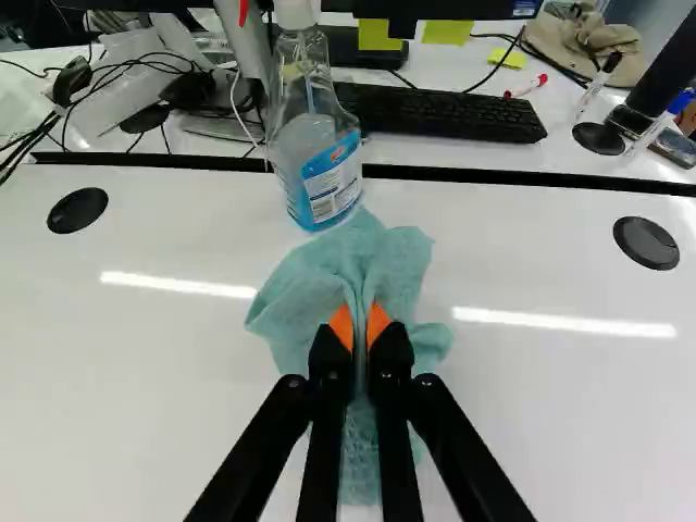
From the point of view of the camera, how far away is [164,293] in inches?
12.51

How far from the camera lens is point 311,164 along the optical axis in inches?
10.62

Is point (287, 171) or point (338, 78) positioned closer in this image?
point (287, 171)

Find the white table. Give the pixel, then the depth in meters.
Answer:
[566, 436], 0.246 meters

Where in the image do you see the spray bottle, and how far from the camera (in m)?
[317,143], 0.261 m

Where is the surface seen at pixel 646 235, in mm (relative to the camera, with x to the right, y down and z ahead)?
(409, -50, 354)

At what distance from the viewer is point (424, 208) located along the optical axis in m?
0.380

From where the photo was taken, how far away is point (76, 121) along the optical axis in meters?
0.418

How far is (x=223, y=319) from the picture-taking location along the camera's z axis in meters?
0.302

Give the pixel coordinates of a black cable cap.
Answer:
(76, 210)

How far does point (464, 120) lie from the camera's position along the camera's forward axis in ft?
1.402

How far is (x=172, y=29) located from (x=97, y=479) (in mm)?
619

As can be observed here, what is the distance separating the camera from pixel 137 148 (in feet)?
1.439

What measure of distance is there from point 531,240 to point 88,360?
56.0 cm

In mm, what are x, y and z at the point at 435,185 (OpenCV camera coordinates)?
(121, -132, 402)

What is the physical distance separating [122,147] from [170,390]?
0.438 meters

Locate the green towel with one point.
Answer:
(359, 262)

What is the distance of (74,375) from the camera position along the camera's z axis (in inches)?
10.67

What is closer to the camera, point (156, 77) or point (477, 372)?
point (477, 372)

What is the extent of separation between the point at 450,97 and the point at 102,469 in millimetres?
683

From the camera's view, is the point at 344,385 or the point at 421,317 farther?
the point at 421,317
